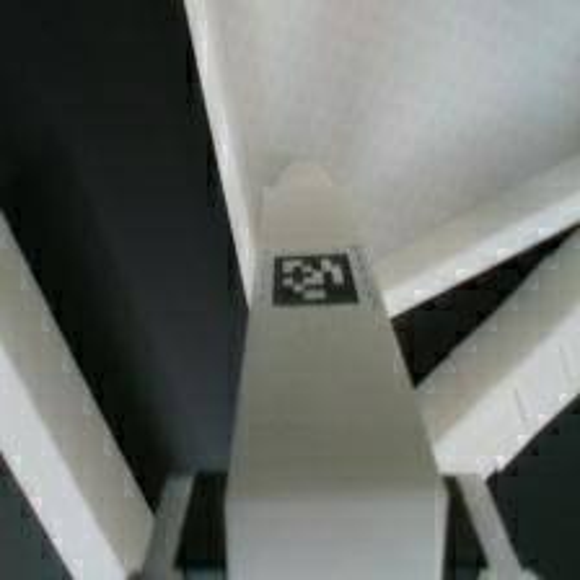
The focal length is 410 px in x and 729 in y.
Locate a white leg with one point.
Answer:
(324, 389)

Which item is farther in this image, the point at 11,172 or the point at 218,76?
the point at 11,172

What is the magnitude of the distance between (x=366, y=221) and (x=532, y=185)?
7.2 cm

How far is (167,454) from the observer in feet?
0.677

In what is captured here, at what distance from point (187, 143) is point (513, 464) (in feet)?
0.596

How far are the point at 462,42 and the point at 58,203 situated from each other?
0.588 feet

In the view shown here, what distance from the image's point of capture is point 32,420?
0.553ft

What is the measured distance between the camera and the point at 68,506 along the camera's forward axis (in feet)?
0.578

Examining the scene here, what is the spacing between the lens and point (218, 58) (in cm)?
15.8

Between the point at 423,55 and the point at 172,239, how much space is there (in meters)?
0.118

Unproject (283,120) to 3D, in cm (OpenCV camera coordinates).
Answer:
(-0.5, -4.0, 17.5)

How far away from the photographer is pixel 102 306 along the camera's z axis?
193 mm

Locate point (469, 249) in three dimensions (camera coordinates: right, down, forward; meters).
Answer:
(0.074, -0.008, 0.172)

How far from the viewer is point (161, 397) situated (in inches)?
7.91

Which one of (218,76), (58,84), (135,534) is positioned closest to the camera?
(218,76)

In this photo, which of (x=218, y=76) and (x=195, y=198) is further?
(x=195, y=198)

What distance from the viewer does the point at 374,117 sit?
17.5 centimetres

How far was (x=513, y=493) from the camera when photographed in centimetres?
21.0
